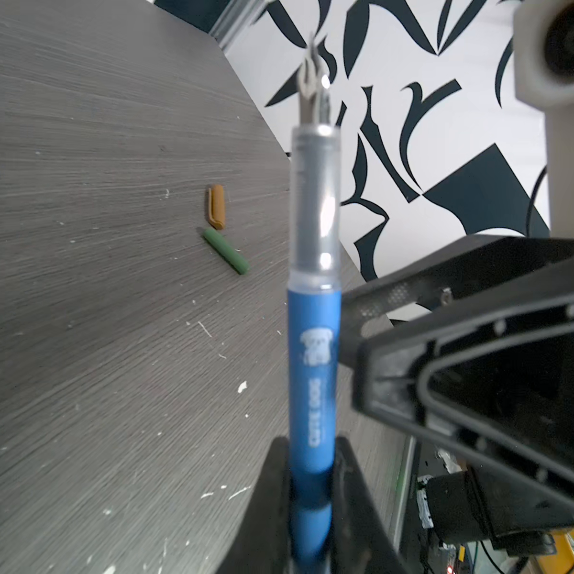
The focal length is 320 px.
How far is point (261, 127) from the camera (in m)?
0.601
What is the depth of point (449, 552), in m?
0.384
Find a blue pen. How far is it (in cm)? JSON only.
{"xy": [313, 172], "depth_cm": 5.8}
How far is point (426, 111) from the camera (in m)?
0.570
